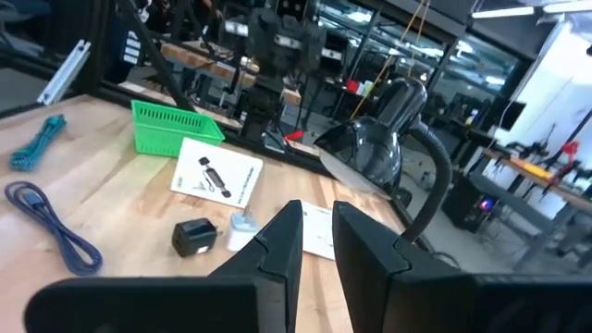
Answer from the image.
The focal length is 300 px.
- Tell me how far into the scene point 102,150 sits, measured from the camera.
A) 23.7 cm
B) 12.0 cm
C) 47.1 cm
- C
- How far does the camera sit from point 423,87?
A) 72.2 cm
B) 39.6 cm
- B
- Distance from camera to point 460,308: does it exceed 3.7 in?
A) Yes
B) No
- B
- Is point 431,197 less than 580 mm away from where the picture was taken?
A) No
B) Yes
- B
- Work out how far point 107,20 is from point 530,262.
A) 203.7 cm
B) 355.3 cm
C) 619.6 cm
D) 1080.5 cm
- B
